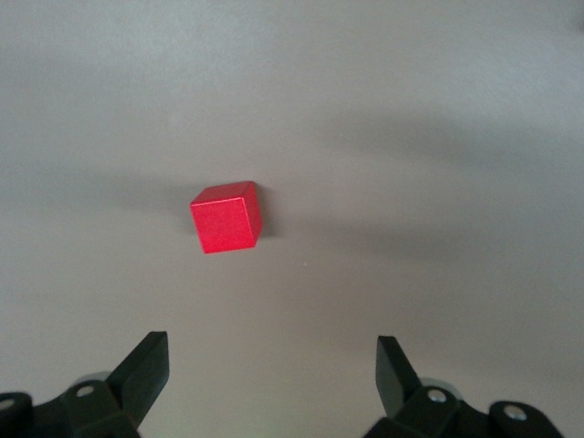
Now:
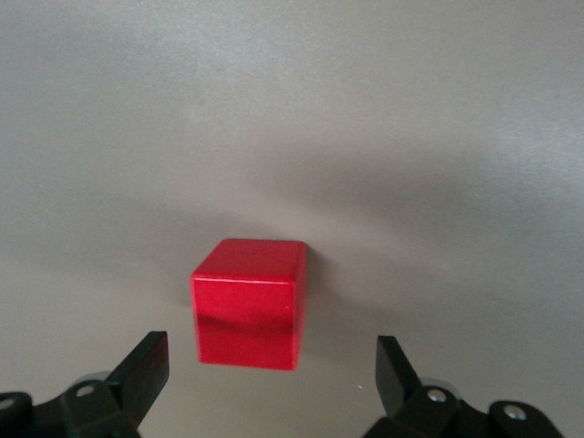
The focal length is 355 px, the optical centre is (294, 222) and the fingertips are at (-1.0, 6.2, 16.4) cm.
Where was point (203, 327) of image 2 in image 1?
[201, 231]
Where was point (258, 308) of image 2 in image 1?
[229, 214]
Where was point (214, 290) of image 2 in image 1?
[204, 209]
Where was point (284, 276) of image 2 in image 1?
[240, 195]
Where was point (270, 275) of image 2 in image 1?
[233, 196]
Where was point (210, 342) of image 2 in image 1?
[205, 239]
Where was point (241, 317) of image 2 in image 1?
[220, 221]
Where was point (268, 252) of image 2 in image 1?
[231, 188]
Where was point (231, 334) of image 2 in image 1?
[216, 231]
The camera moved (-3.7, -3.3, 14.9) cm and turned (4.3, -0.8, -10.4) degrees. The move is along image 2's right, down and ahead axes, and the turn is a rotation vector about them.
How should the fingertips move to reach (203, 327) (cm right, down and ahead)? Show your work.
Match in image 1: (201, 231)
Lens distortion: small
Without the rotation = (201, 231) rotated by (-4.3, 0.8, 10.4) degrees = (203, 241)
Shift in y = 241 - 327 = -86 px
Pixels from centre = 241 - 222 = 19 px
Depth = (focal length × move down - pixels from centre × move ahead) / shift = (355 × (-3.3) - 19 × 14.9) / (-86) = (-1171.5 - 283.1) / (-86) = -1454.6 / (-86) = 16.9 cm
Right of the camera = (x - centre x) × depth / focal length = (203 - 294) × 16.9 / 355 = -4.3 cm
Down from the camera = (y - centre y) × depth / focal length = (327 - 222) × 16.9 / 355 = 5.0 cm
Offset = (right, down, depth) - fingertips = (-4.3, 5.0, 16.9) - (-1.0, 6.2, 16.4) = (-3.3, -1.2, 0.5) cm
Between the fingers? maybe
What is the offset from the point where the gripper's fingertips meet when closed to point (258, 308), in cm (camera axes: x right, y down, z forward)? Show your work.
Match in image 1: (229, 214)
Lens distortion: small
Without the rotation = (229, 214) rotated by (-4.3, 0.8, 10.4) degrees = (234, 229)
Shift in y = 229 - 308 = -79 px
Pixels from centre = 229 - 222 = 7 px
Depth = (focal length × move down - pixels from centre × move ahead) / shift = (355 × (-3.3) - 7 × 14.9) / (-79) = (-1171.5 - 104.3) / (-79) = -1275.8 / (-79) = 16.1 cm
Right of the camera = (x - centre x) × depth / focal length = (258 - 294) × 16.1 / 355 = -1.6 cm
Down from the camera = (y - centre y) × depth / focal length = (308 - 222) × 16.1 / 355 = 3.9 cm
Offset = (right, down, depth) - fingertips = (-1.6, 3.9, 16.1) - (-1.0, 6.2, 16.4) = (-0.6, -2.3, -0.3) cm
Between the fingers? no
